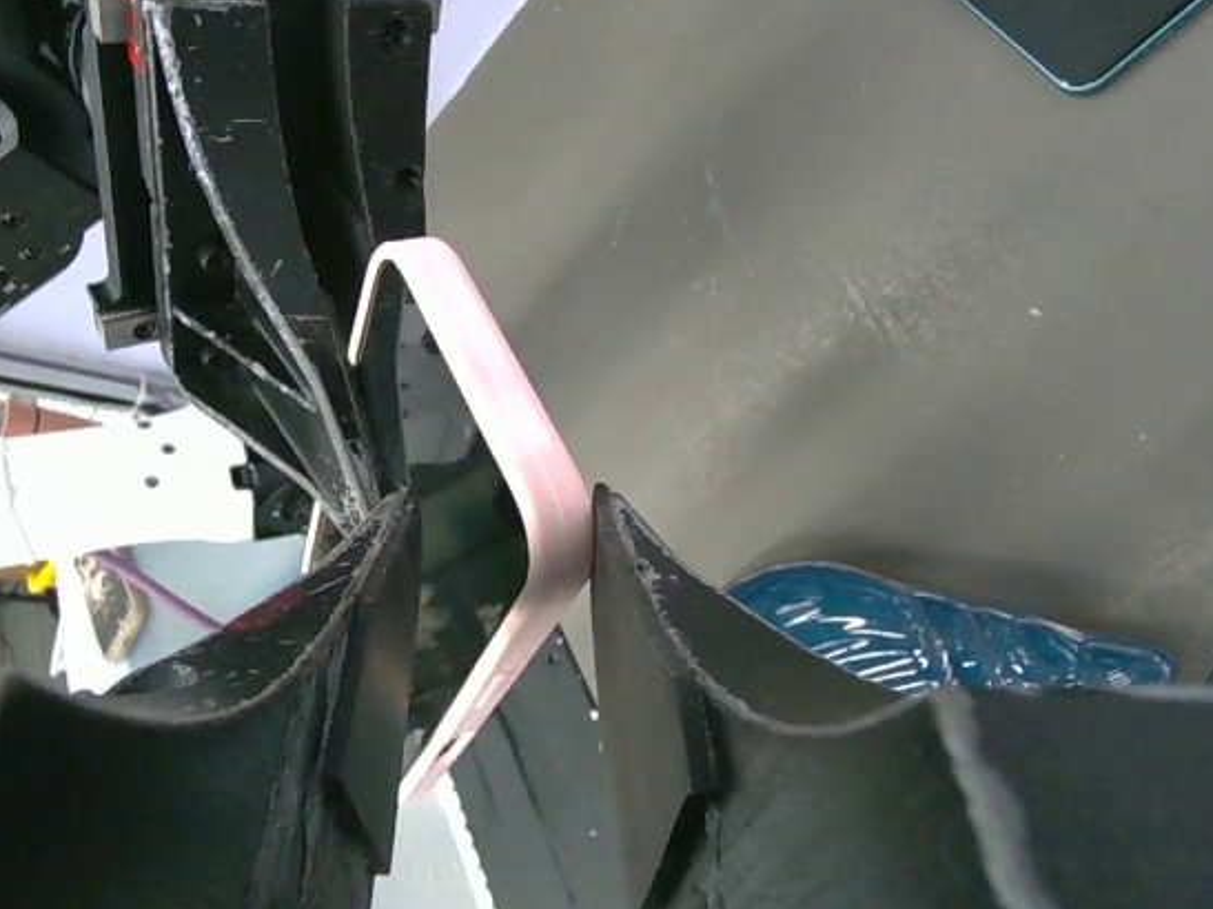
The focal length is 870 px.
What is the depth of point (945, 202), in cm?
38.9
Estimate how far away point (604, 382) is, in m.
0.503
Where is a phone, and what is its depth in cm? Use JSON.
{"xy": [462, 426], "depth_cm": 15.4}
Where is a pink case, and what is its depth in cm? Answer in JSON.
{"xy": [535, 462], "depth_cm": 13.3}
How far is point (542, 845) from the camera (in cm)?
46.4
